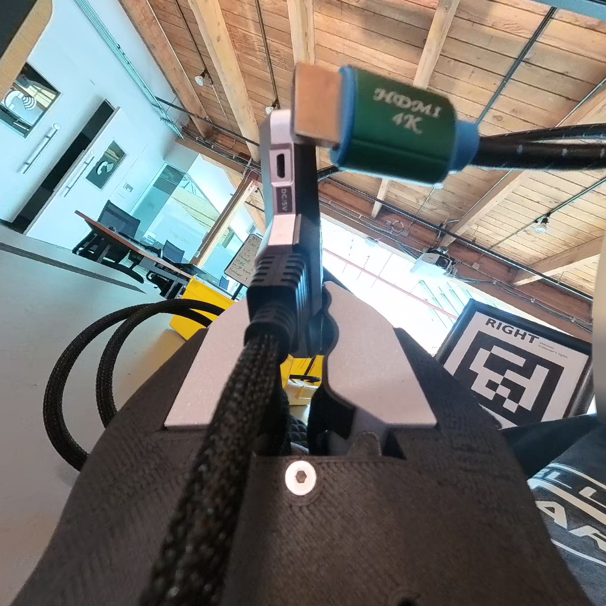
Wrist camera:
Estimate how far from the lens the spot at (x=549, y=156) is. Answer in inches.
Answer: 3.0 in
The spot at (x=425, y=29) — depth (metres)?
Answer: 2.068 m
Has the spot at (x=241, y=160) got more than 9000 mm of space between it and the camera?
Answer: nope
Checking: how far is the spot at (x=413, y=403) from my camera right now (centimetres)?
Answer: 6.7 cm
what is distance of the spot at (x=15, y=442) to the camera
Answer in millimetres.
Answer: 128 mm
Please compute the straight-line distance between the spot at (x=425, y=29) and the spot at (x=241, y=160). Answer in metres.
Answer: 3.668 m
